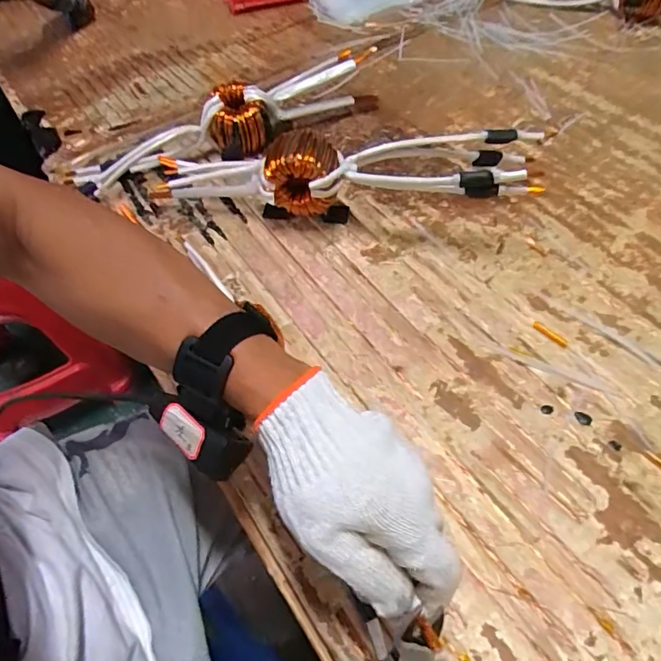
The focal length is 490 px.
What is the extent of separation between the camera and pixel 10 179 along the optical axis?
29.7 centimetres

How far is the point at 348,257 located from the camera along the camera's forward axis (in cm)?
55.5

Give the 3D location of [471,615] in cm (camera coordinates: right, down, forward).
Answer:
(10.0, 20.2, 34.9)

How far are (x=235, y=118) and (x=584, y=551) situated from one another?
0.580m

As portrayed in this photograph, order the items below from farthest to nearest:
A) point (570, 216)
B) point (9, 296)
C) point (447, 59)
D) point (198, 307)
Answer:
point (9, 296), point (447, 59), point (570, 216), point (198, 307)

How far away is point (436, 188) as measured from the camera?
49.7 cm

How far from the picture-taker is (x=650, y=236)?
1.806 ft

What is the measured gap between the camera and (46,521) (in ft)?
1.329

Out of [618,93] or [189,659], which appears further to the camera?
[618,93]

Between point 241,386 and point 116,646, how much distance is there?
0.262m

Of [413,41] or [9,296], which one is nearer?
[413,41]

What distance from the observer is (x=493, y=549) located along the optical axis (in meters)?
0.374

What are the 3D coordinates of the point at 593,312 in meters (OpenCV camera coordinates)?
(0.264, -0.018, 0.494)

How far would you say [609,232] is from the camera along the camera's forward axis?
55.6cm

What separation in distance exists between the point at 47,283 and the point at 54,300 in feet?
0.046

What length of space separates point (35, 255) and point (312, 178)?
29.2cm

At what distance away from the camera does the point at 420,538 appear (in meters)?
0.252

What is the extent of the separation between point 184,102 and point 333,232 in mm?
371

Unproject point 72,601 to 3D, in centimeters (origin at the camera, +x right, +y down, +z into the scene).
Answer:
(-19.9, 20.9, 38.0)

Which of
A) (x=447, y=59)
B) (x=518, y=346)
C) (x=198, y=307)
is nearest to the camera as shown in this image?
(x=198, y=307)

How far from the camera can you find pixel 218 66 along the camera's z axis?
2.642 feet

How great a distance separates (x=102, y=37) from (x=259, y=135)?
0.501 meters

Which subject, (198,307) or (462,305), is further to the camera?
(462,305)
